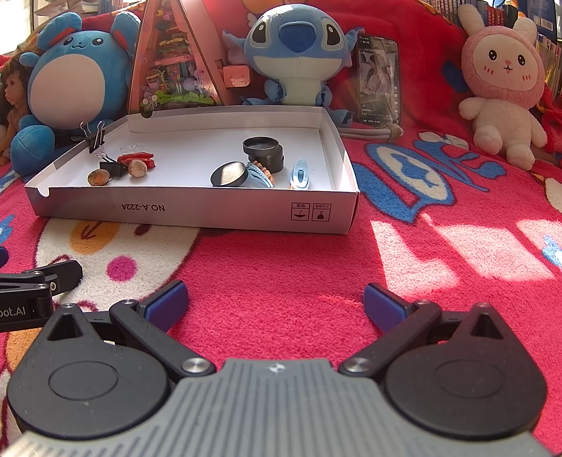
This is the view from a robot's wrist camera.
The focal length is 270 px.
**Question:** I'm trying to figure out if the phone located at x=378, y=80 or the black binder clip located at x=113, y=168 is closer to the camera. Which?
**Answer:** the black binder clip

**Question:** Can you tell me which is farther away, the black round case located at x=264, y=154 or the shallow white cardboard tray located at x=207, y=214?
**Answer:** the black round case

**Question:** In this image, which is closer: pixel x=296, y=42 or pixel x=454, y=228?
**Answer:** pixel x=454, y=228

**Question:** Is pixel x=296, y=154 more remote from the camera than pixel x=348, y=180? Return a boolean.
**Answer:** true

**Question:** Pixel x=402, y=197 is how far from the camera? No need to be exact.
**Answer:** roughly 9 inches

**Question:** Which one is more distant from the lens: pixel x=47, y=201 or pixel x=140, y=412?
**Answer:** pixel x=47, y=201

**Question:** For the log: distance between the shallow white cardboard tray located at x=207, y=214 and the black round case located at x=264, y=154? No need to be exact.
**Answer:** roughly 3 inches

